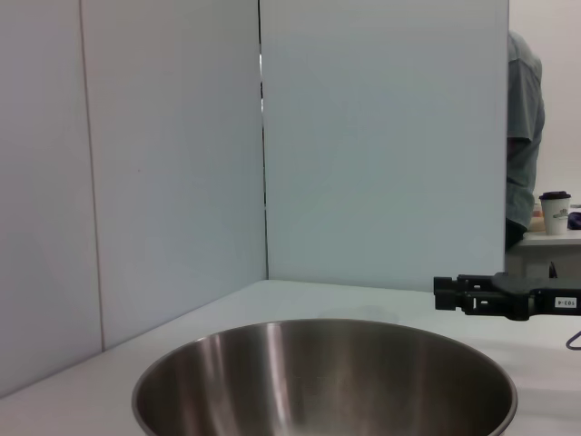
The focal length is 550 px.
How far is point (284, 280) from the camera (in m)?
0.977
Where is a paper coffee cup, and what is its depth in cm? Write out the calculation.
Location: (554, 212)
Edges: (555, 192), (555, 234)
Apparent size = 234 − 192 = 42 px
True size ≈ 12.0 cm
Distance from the camera = focal length × true size ÷ apparent size = 550 × 12.0 ÷ 42 = 157.1 cm
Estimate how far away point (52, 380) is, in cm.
56.7
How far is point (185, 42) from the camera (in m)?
0.766
